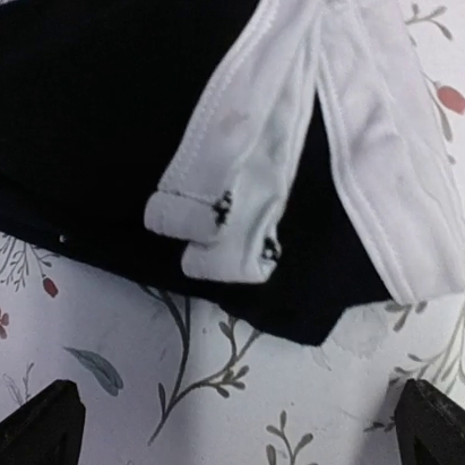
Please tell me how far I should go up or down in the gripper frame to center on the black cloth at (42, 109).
71 mm up
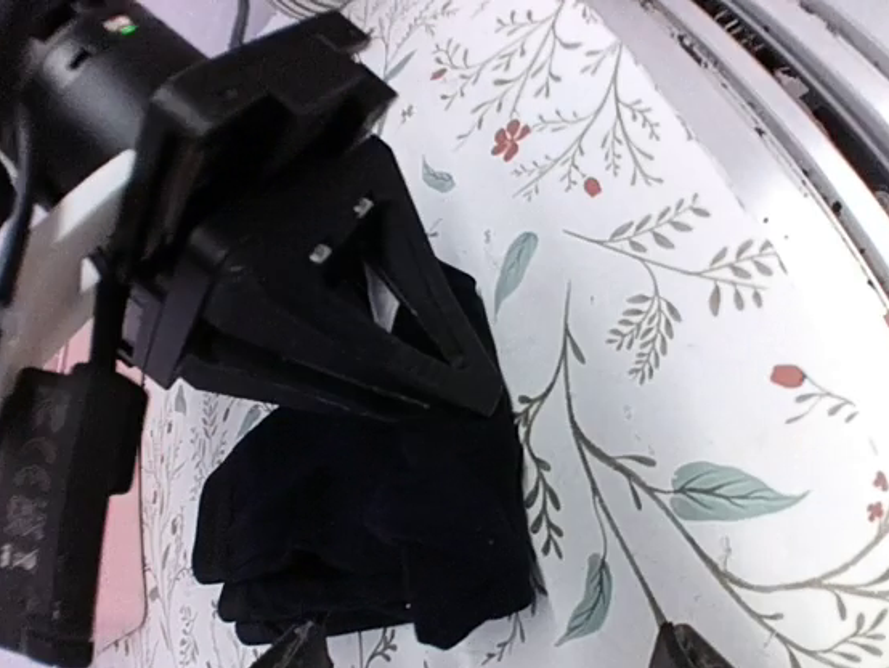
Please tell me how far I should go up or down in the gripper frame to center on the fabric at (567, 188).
69 mm up
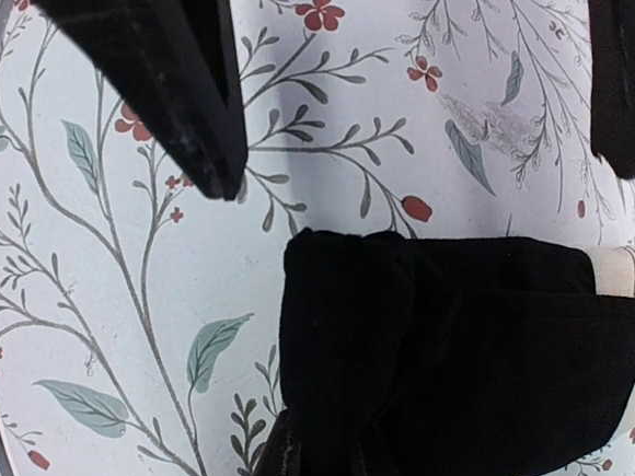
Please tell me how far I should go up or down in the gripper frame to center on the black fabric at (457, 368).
9 mm up
